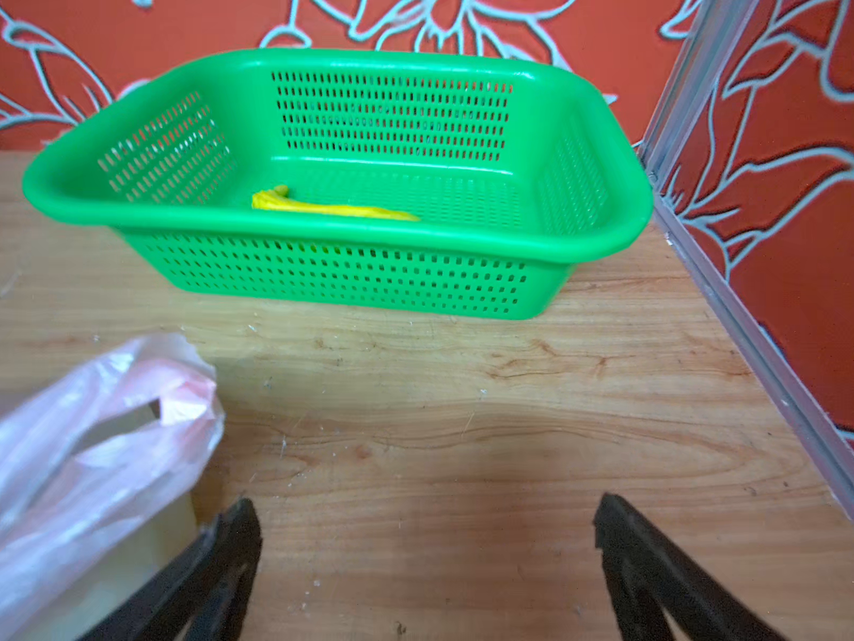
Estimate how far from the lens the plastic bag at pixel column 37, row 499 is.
about 86mm
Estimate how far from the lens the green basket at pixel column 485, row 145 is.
about 382mm
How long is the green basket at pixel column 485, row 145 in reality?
about 368mm
